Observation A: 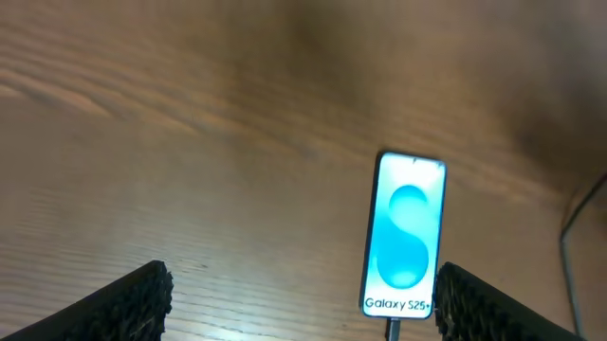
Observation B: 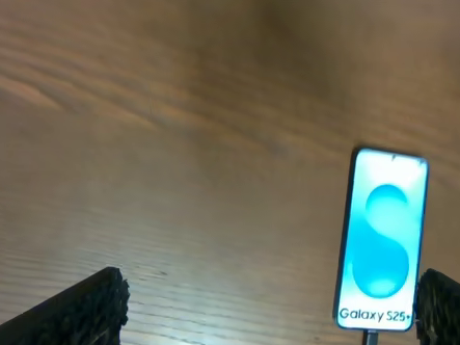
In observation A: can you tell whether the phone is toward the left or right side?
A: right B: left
A: right

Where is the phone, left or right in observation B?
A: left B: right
B: right

